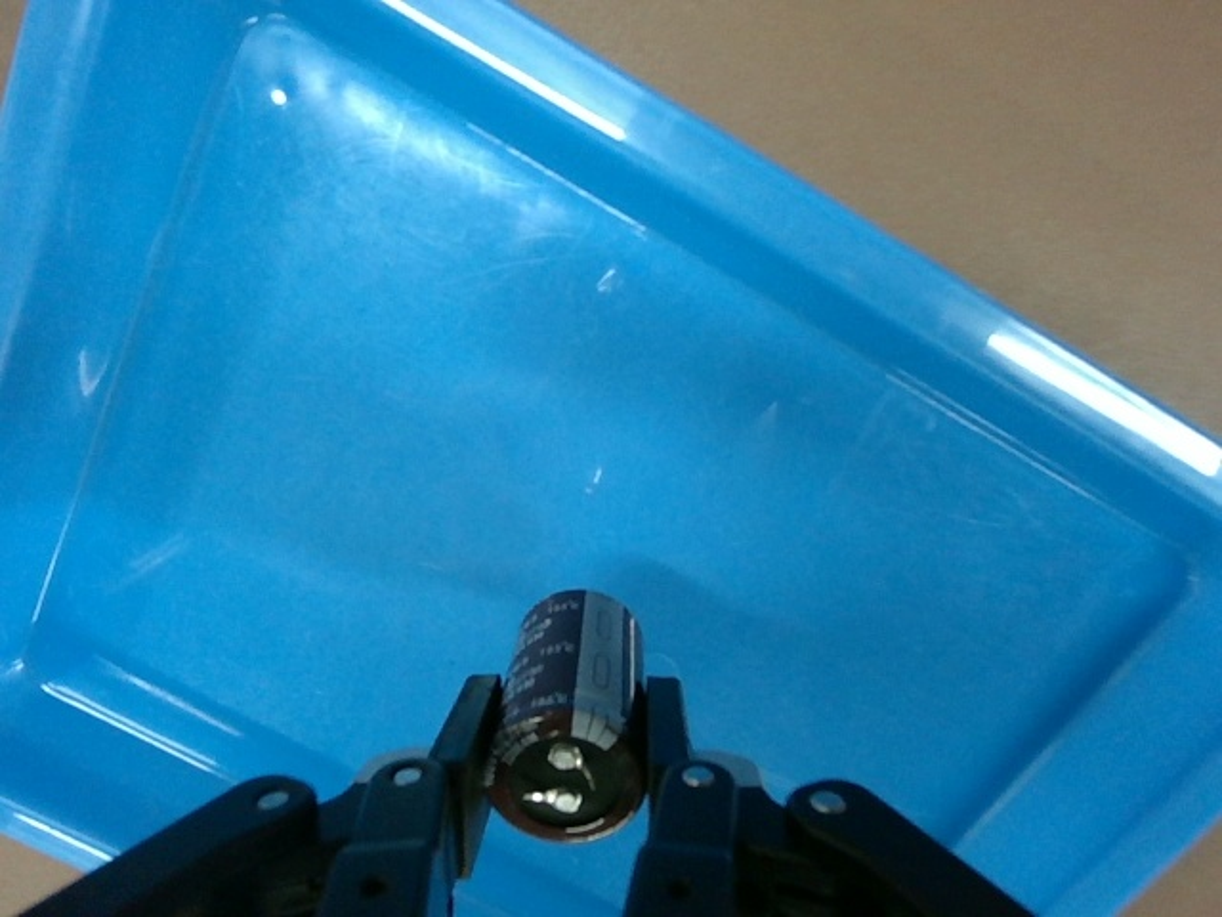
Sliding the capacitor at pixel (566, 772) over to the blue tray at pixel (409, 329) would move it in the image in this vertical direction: up.
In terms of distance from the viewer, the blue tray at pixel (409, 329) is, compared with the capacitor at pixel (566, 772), farther.
